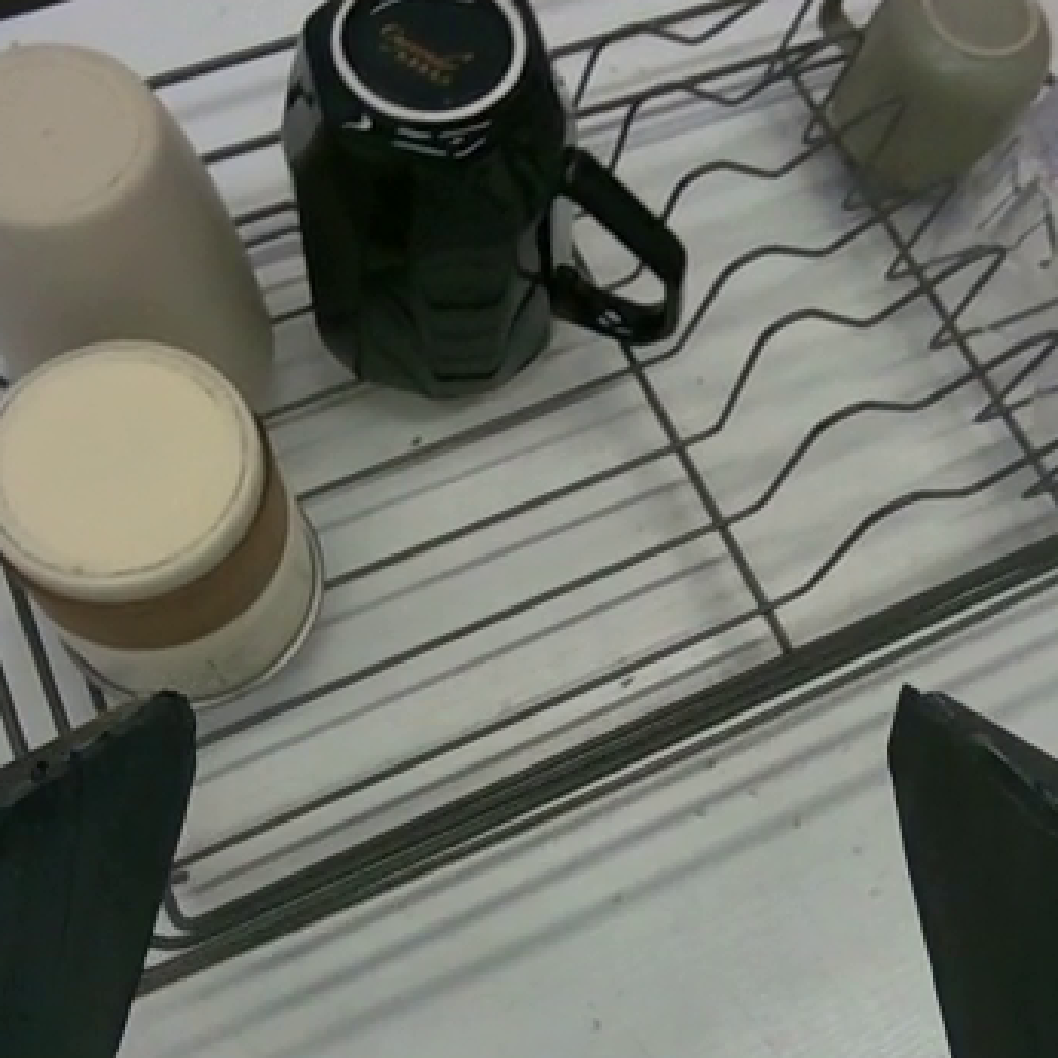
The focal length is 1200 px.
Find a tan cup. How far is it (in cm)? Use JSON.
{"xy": [139, 512], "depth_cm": 26.8}
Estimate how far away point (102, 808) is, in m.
0.13
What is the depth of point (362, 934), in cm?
34.8
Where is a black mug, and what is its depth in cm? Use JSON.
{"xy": [438, 169], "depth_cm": 28.3}
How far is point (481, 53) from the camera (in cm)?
28.9
